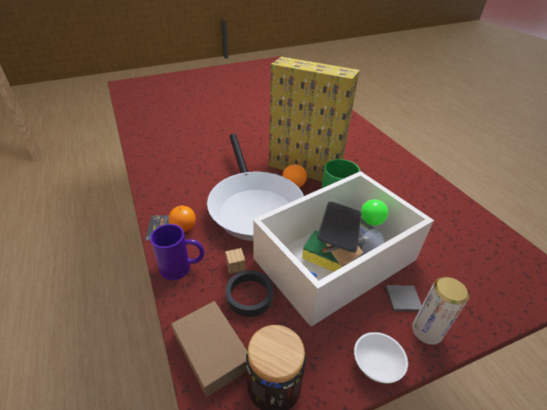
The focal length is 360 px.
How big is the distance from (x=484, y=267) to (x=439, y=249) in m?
0.093

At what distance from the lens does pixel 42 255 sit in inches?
64.81

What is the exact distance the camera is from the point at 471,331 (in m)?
0.681

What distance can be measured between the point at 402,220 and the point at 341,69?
1.242 feet

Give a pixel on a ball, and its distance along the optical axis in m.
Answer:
(374, 212), 0.769 m

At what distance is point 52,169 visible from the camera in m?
2.176

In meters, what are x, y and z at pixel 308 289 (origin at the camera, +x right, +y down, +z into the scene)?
(0.061, 0.148, 0.626)

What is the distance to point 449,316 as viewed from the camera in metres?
0.593

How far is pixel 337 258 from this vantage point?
71.7 centimetres

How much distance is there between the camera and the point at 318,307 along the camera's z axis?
64.4 centimetres

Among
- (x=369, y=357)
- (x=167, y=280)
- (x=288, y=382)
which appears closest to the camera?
(x=288, y=382)

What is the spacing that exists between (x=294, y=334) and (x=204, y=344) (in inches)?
6.75

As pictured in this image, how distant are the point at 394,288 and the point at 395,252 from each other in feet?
0.274

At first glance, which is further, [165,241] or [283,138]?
[283,138]

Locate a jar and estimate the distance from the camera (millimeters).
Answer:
[275, 368], 488 millimeters

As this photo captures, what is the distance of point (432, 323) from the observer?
617mm

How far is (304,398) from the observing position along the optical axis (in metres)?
0.577

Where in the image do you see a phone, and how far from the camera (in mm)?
[340,227], 712 mm

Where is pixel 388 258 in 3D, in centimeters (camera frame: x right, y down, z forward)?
(22.3, 10.3, 70.6)

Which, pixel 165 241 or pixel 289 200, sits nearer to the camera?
pixel 165 241
